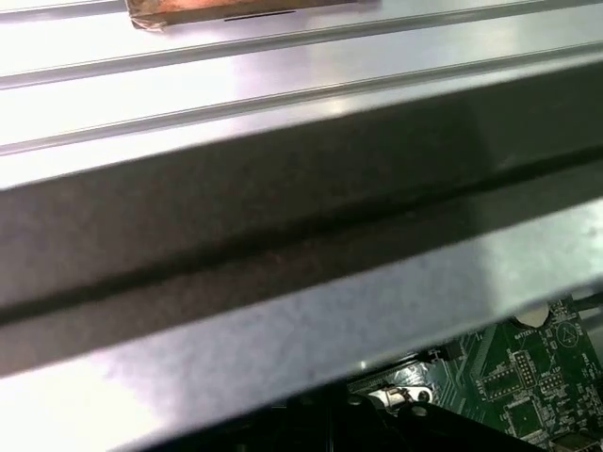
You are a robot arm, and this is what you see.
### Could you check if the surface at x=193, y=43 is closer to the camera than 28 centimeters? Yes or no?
Yes.

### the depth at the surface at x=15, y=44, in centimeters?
20.4 centimeters.

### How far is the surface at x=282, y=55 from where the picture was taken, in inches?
8.9 inches.

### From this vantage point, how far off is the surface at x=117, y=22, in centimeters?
21.5 centimeters.

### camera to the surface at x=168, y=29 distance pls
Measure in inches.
8.6 inches.

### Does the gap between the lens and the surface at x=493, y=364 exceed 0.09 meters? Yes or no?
Yes.

